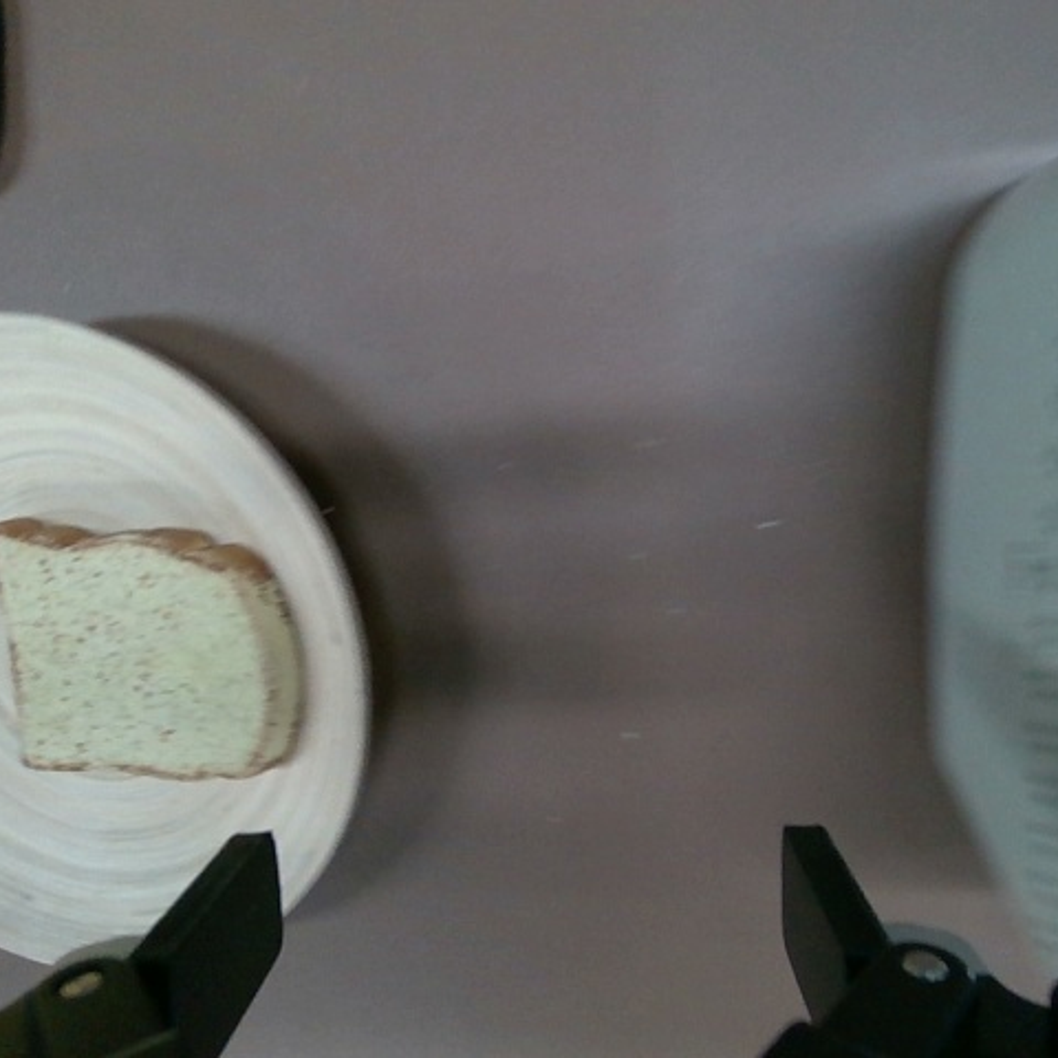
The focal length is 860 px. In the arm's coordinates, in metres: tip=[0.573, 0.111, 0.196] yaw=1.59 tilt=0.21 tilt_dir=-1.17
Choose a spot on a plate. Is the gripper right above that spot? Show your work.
Plate: at (12, 397)
Spot straight below the gripper: (649, 584)
Offset right in the picture ≈ -0.268 m
Offset up in the picture ≈ 0.079 m
Picture right, in the arm's axes = (cos(yaw), sin(yaw)) = (cos(1.59), sin(1.59)) = (-0.019, 1.000)
Picture up, in the arm's axes = (-sin(yaw), cos(yaw)) = (-1.000, -0.019)
Move = offset right × picture right + offset up × picture up = -0.268 × (-0.019, 1.000) + 0.079 × (-1.000, -0.019) = (-0.074, -0.270) m
New position = tip + move = (0.573, 0.111) + (-0.074, -0.270) = (0.499, -0.159) m
Distance to move = √((-0.074)² + (-0.270)²) = 0.280 m
Lined up (within 0.02 m)? 0.280 ≥ 0.02, so no
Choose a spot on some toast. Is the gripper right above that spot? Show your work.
Toast: at (144, 649)
Spot straight below the gripper: (649, 584)
Offset right in the picture ≈ -0.217 m
Offset up in the picture ≈ -0.029 m
Picture right, in the arm's axes = (cos(yaw), sin(yaw)) = (cos(1.59), sin(1.59)) = (-0.019, 1.000)
Picture up, in the arm's axes = (-sin(yaw), cos(yaw)) = (-1.000, -0.019)
Move = offset right × picture right + offset up × picture up = -0.217 × (-0.019, 1.000) + (-0.029) × (-1.000, -0.019) = (0.033, -0.216) m
New position = tip + move = (0.573, 0.111) + (0.033, -0.216) = (0.606, -0.105) m
Distance to move = √(0.033² + (-0.216)²) = 0.219 m
Lined up (within 0.02 m)? 0.219 ≥ 0.02, so no
